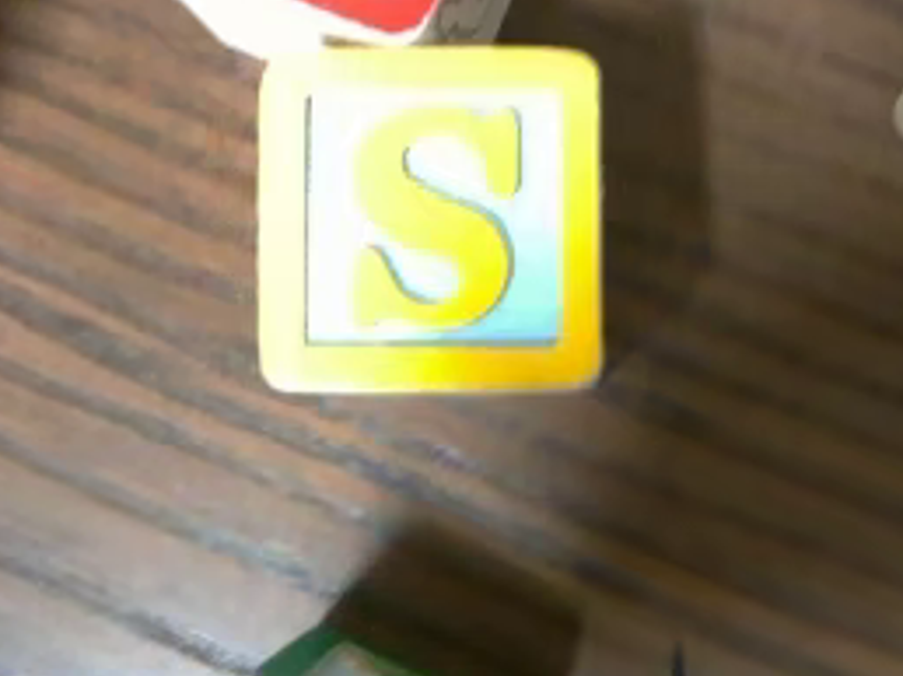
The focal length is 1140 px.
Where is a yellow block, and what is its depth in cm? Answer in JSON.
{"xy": [432, 141], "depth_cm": 10.0}
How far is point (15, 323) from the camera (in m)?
0.130
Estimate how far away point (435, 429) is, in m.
0.129
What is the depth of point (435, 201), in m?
0.100
